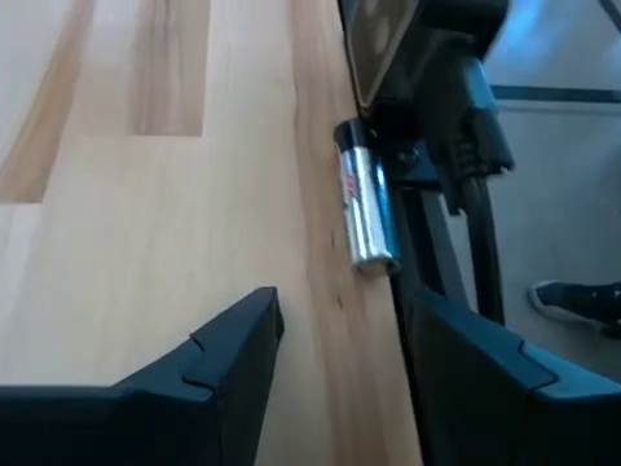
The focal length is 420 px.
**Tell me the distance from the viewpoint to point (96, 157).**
approximately 0.127 m

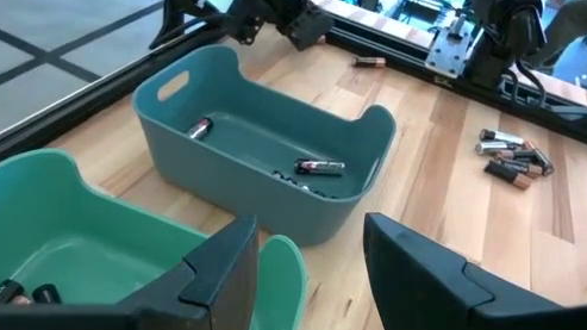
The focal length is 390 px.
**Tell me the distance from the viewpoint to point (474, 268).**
approximately 0.074 m

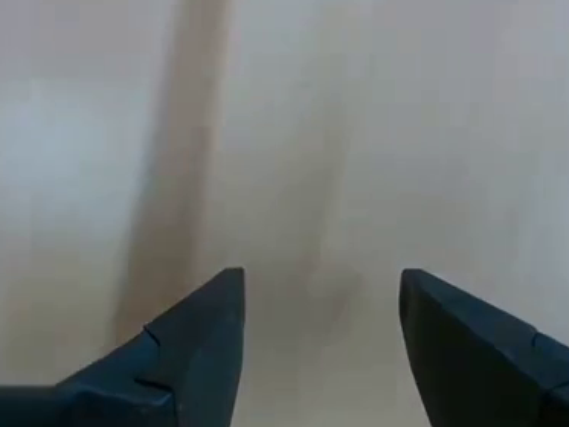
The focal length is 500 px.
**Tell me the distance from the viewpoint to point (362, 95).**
approximately 0.117 m

